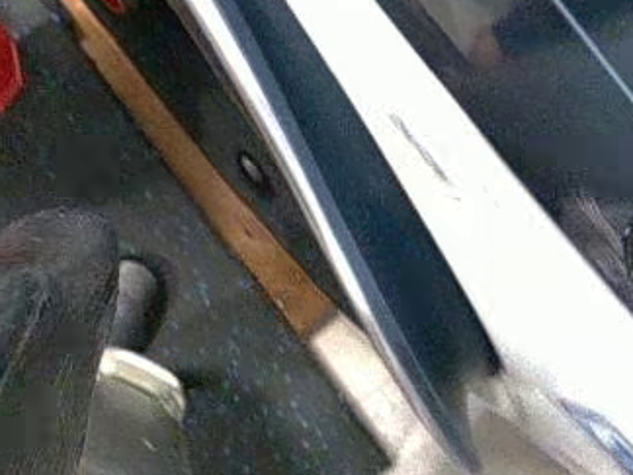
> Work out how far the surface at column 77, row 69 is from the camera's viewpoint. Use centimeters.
65.0 centimeters
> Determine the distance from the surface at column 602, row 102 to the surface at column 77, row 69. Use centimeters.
61.3 centimeters
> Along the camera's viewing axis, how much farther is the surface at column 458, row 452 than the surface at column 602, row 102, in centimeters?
12.9 centimeters
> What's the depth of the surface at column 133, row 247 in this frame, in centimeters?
66.7 centimeters
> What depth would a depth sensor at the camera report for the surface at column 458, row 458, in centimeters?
23.4 centimeters
